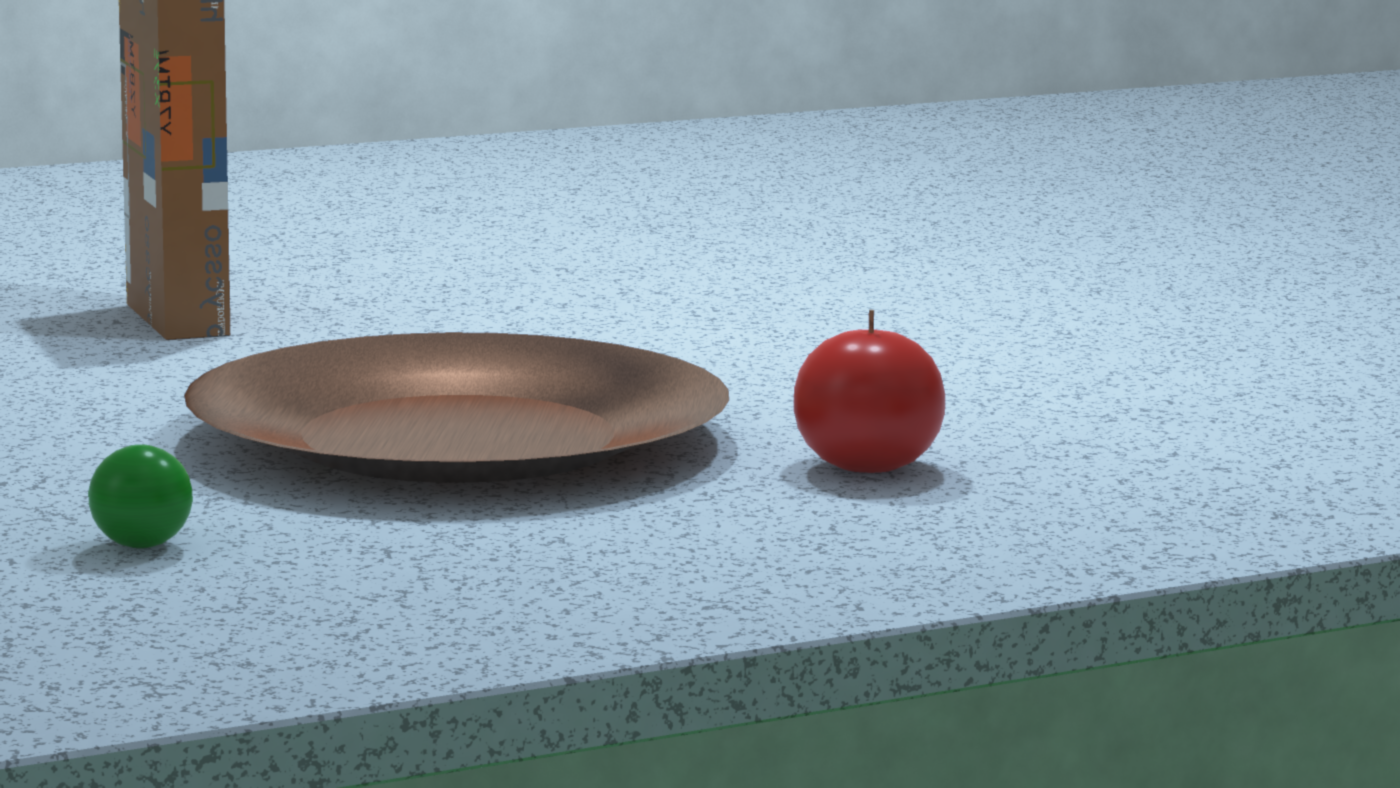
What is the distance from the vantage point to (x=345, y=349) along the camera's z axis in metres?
1.72

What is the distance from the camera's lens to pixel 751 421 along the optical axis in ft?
5.48

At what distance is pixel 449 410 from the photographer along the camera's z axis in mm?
1668

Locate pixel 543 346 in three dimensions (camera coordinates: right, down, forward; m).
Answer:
(-0.077, -0.023, 1.732)

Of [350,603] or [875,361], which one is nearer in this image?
[350,603]

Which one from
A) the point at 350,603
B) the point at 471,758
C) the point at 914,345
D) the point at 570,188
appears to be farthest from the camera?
the point at 570,188

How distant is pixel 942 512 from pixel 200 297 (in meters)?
0.49

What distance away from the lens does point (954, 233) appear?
7.000 ft

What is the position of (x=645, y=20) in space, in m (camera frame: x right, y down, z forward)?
(-0.039, -0.267, 2.504)

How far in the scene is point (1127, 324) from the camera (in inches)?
74.44

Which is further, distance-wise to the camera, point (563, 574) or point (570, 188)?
point (570, 188)

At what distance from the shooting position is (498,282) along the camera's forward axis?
6.481 feet

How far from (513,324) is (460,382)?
16.6cm

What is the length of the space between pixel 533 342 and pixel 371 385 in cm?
8.8

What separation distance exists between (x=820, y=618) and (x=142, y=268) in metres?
0.62

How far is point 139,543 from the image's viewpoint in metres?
1.44

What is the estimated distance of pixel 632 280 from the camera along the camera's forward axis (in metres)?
1.99
